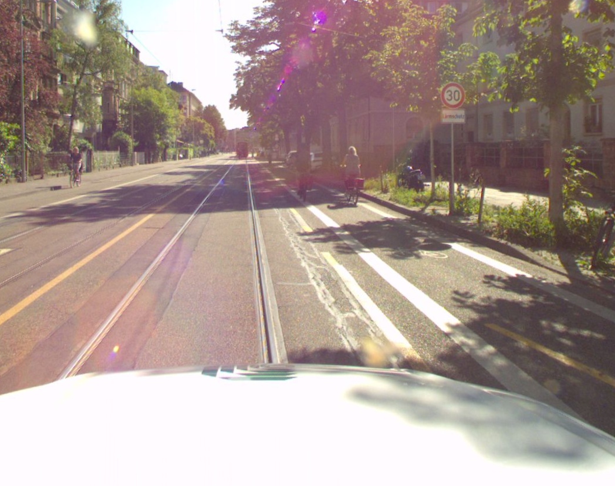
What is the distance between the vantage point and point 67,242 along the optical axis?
369 inches

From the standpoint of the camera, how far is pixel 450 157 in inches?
1059

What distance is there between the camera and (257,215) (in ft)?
44.0

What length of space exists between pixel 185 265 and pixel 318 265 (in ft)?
5.81

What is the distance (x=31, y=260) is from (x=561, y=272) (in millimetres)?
7087

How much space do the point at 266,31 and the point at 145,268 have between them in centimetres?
2796

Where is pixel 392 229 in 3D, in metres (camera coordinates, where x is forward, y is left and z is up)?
(11.57, -1.59, 0.30)

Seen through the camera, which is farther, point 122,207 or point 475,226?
point 122,207

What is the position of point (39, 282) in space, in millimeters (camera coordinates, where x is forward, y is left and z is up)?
(6584, 3216, -471)

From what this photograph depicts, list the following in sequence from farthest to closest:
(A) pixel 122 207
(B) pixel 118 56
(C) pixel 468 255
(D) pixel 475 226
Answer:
1. (B) pixel 118 56
2. (A) pixel 122 207
3. (D) pixel 475 226
4. (C) pixel 468 255

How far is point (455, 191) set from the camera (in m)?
19.1

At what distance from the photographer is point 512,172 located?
20443 mm

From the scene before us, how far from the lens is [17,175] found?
1005 inches

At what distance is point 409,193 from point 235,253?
9.24 m

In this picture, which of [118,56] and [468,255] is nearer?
[468,255]

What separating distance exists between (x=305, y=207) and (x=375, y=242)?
5.98 meters

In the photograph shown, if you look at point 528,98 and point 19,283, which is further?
point 528,98

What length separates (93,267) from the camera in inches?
290

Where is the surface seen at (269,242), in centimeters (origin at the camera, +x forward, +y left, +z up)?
(978, 71, 4)

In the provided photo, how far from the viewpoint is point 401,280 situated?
7248 mm

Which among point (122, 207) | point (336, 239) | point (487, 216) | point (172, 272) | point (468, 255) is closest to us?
point (172, 272)

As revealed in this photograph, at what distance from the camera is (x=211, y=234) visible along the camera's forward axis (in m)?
10.5

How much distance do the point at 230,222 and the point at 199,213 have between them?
6.55 feet
